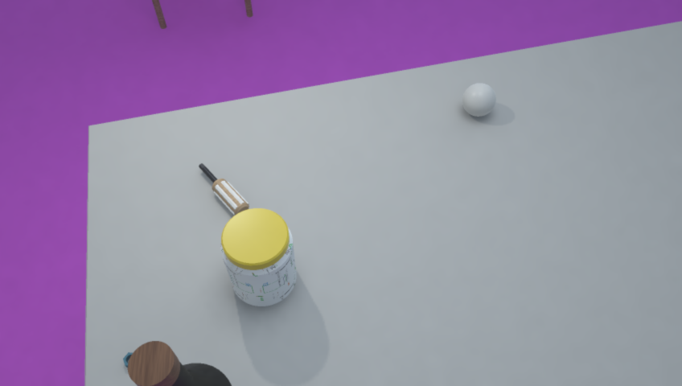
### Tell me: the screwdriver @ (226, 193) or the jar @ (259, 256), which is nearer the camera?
jar

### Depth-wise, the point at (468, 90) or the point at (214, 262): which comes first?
point at (214, 262)

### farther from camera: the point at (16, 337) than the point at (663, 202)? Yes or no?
yes

